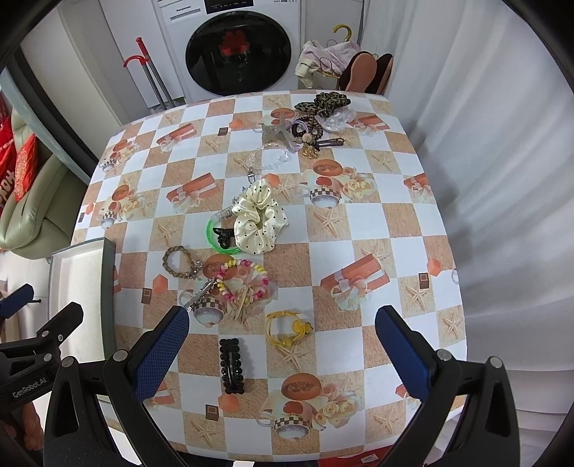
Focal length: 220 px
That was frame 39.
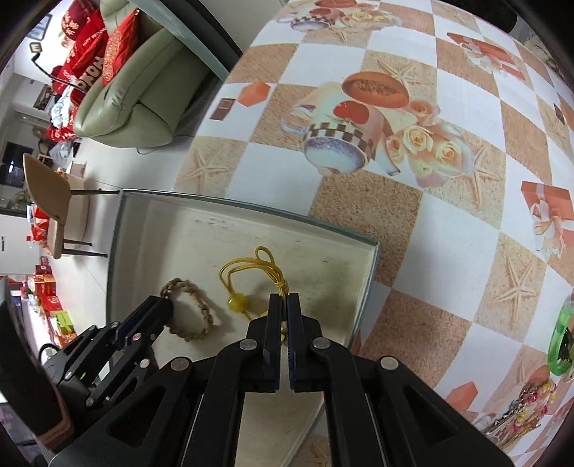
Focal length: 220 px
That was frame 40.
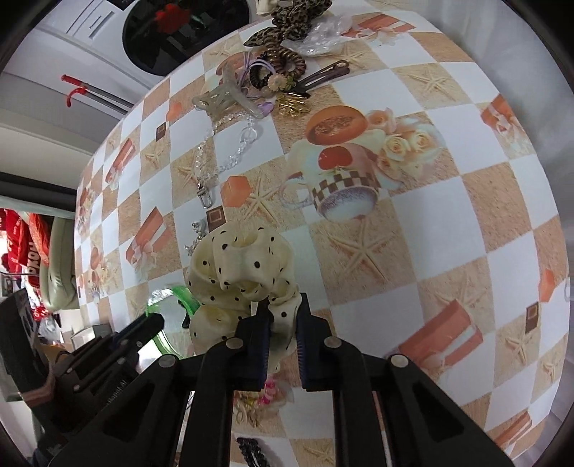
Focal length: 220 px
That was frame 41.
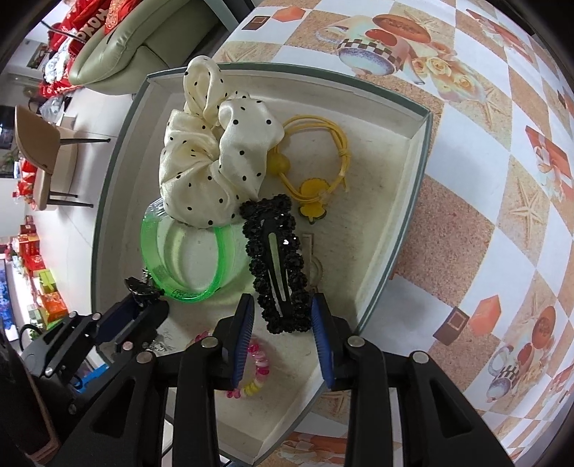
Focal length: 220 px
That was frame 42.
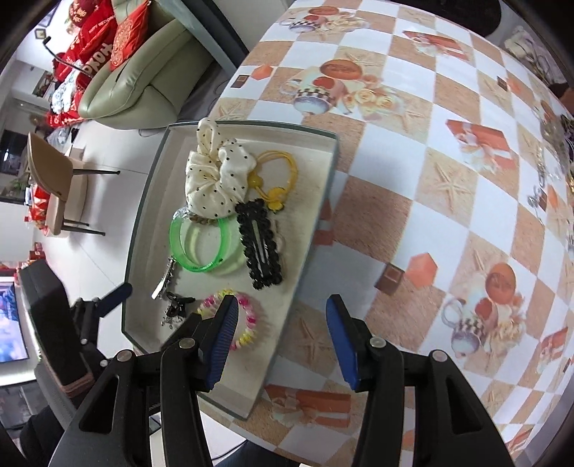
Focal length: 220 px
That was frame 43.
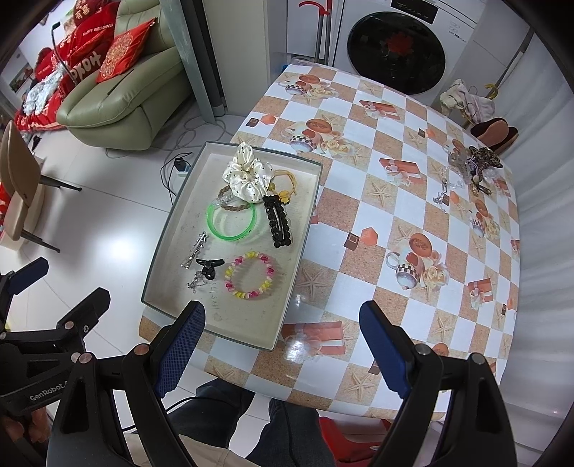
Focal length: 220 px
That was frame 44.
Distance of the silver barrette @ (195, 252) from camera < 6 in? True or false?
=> False
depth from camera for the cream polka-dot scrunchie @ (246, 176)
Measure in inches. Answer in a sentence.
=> The cream polka-dot scrunchie @ (246, 176) appears at a camera distance of 12.5 in.
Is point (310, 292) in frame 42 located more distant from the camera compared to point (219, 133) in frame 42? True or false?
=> True
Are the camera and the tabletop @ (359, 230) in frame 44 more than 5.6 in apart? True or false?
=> True
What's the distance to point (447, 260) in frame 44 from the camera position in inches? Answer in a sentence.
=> From where the picture was taken, point (447, 260) in frame 44 is about 12.9 in away.
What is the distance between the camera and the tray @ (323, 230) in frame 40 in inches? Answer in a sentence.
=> Relative to the camera, the tray @ (323, 230) in frame 40 sits at a depth of 4.3 in.
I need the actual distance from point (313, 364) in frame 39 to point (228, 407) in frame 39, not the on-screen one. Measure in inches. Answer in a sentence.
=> The Euclidean distance from point (313, 364) in frame 39 to point (228, 407) in frame 39 measures 5.4 in.
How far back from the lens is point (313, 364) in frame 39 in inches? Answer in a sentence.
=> From the lens, point (313, 364) in frame 39 is about 10.3 in away.
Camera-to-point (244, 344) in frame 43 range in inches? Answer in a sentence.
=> The z-distance from the camera to point (244, 344) in frame 43 is 8.1 in.
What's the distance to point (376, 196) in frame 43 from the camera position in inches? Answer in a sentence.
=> The photo places point (376, 196) in frame 43 at a depth of 7.3 in.
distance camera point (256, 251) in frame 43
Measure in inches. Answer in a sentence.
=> The estimated depth of point (256, 251) in frame 43 from the camera is 7.6 in.
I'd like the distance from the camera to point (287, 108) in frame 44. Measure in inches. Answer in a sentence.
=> The distance from the camera to point (287, 108) in frame 44 is 16.0 in.
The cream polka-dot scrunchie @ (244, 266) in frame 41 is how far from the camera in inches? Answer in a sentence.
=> The cream polka-dot scrunchie @ (244, 266) in frame 41 sits 3.6 in from the camera.
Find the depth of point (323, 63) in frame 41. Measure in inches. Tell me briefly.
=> The scene depth at point (323, 63) in frame 41 is 6.5 in.
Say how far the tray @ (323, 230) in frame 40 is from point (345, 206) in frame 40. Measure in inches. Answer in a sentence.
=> Taking depth into account, the tray @ (323, 230) in frame 40 and point (345, 206) in frame 40 are 1.3 in apart.
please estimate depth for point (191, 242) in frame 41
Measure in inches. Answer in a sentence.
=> From the lens, point (191, 242) in frame 41 is about 8.0 in away.
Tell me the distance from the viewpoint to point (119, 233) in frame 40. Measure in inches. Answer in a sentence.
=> Relative to the camera, point (119, 233) in frame 40 sits at a depth of 6.4 in.
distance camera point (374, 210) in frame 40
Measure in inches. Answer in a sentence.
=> Measured from the camera, point (374, 210) in frame 40 is 4.9 in away.
